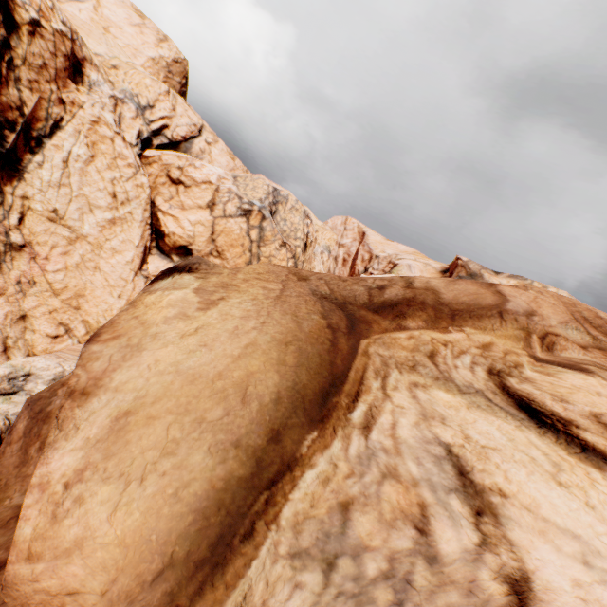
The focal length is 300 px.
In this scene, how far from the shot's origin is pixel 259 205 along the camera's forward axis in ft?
107

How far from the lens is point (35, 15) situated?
17078mm

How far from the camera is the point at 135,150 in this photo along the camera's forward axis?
88.7 ft

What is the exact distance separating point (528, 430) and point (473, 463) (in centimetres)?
105

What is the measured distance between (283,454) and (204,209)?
30.9 metres

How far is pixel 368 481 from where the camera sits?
2.47m

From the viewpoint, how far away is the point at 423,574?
1977 mm

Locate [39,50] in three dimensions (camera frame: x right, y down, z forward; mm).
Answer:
(-15489, -14821, 17797)

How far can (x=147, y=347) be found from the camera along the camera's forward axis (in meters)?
2.97

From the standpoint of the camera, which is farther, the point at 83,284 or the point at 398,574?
the point at 83,284

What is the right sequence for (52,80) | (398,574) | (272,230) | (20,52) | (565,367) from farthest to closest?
(272,230) > (52,80) > (20,52) > (565,367) > (398,574)

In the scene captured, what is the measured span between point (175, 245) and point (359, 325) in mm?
27307

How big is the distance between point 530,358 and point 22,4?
2799 cm

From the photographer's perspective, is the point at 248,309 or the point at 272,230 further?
the point at 272,230

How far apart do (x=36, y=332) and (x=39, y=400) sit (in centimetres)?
1780

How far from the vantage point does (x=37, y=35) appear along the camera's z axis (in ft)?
57.3

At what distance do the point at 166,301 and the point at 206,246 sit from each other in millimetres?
27919

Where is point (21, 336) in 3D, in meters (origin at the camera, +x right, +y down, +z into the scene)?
(-17.11, 1.98, 18.41)

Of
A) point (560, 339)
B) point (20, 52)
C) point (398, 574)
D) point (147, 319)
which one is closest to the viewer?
point (398, 574)

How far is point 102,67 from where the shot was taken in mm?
24531

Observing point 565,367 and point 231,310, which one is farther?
point 565,367

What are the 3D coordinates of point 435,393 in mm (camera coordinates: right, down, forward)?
(1713, 1160, 3930)

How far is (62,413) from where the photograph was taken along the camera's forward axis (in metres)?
2.46
